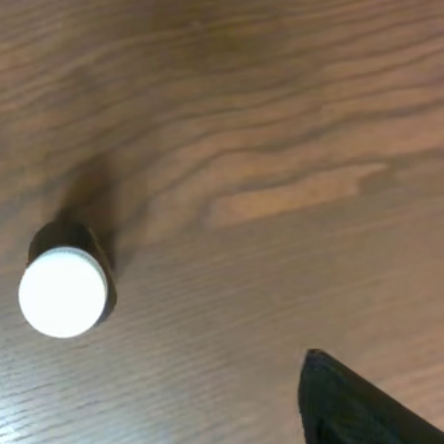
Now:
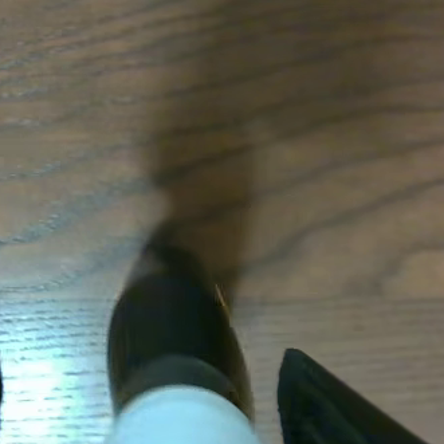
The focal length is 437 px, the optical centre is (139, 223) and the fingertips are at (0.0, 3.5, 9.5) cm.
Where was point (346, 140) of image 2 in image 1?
[161, 139]
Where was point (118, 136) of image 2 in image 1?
[23, 160]
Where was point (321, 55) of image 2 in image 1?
[135, 93]
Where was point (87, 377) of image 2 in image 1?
[27, 326]
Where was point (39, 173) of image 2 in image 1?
out of view
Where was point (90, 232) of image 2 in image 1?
[14, 225]
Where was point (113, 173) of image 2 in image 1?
[24, 184]
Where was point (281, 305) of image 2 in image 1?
[146, 248]
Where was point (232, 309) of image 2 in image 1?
[114, 257]
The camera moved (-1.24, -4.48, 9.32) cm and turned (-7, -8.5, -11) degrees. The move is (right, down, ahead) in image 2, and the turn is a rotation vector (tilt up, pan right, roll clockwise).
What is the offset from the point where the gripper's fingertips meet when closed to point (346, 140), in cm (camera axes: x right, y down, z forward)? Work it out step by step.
Same point in image 1: (161, 139)
Lens distortion: small
With the camera's turn undone = (161, 139) rotated by (7, 8.5, 11) degrees = (250, 92)
Shift in x = 250 - 346 = -96 px
Pixels from centre = 250 - 139 = 111 px
Depth = (focal length · move right - pixels from centre · move ahead) / shift = (437 · (-1.24) - 111 · 9.32) / (-96) = (-541.88 - 1034.52) / (-96) = -1576.4 / (-96) = 16.4 cm
Right of the camera = (x - centre x) · depth / focal length = (346 - 139) · 16.4 / 437 = 7.8 cm
Down from the camera = (y - centre y) · depth / focal length = (140 - 223) · 16.4 / 437 = -3.1 cm
Offset = (right, down, depth) - fingertips = (7.8, -3.1, 16.4) - (0.0, 3.5, 9.5) = (7.8, -6.6, 6.9) cm
Between the fingers? no
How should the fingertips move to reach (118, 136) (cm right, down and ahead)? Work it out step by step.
Same point in image 1: (23, 160)
Lens distortion: small
With the camera's turn undone = (23, 160) rotated by (7, 8.5, 11) degrees = (107, 92)
Shift in y = 92 - 136 = -44 px
Pixels from centre = 92 - 223 = -131 px
Depth = (focal length · move down - pixels from centre · move ahead) / shift = (437 · (-4.48) - (-131) · 9.32) / (-44) = (-1957.76 - (-1220.92)) / (-44) = -736.84 / (-44) = 16.7 cm
Right of the camera = (x - centre x) · depth / focal length = (118 - 139) · 16.7 / 437 = -0.8 cm
Down from the camera = (y - centre y) · depth / focal length = (136 - 223) · 16.7 / 437 = -3.3 cm
Offset = (right, down, depth) - fingertips = (-0.8, -3.3, 16.7) - (0.0, 3.5, 9.5) = (-0.8, -6.8, 7.2) cm
Between the fingers? no
